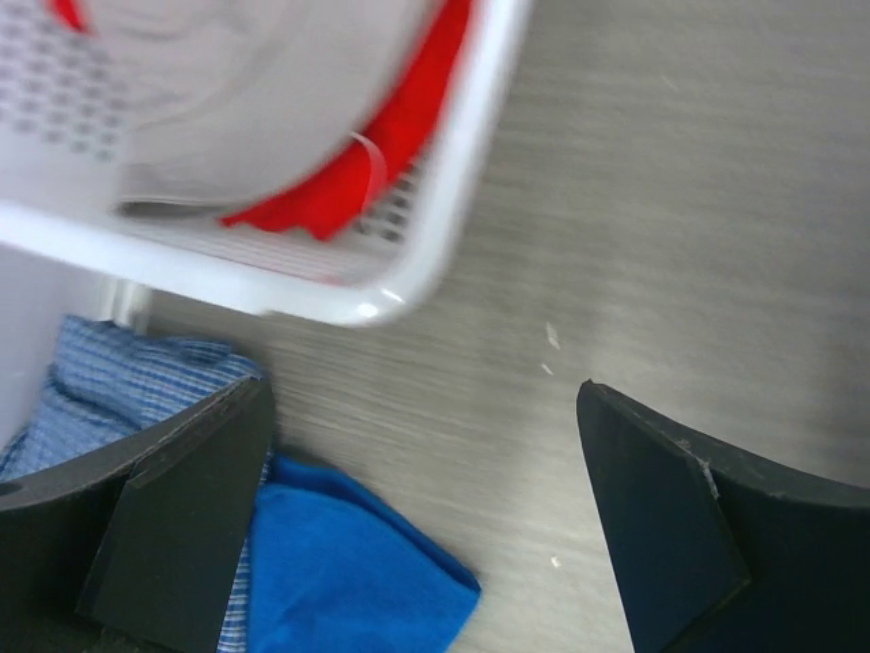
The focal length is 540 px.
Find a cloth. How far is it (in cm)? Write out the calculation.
Location: (348, 578)
Opposite edges: (253, 554), (451, 557)
Size in pixels = √((451 - 253)² + (557 - 554)²) = 198 px
Actual size ≈ 10.3 cm
Distance from the camera = focal length · actual size / size in pixels = 540 · 10.3 / 198 = 28.1 cm
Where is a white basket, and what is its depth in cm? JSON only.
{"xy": [61, 101], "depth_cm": 28.9}
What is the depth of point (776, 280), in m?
0.267
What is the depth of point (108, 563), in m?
0.076
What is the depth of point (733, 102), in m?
0.274
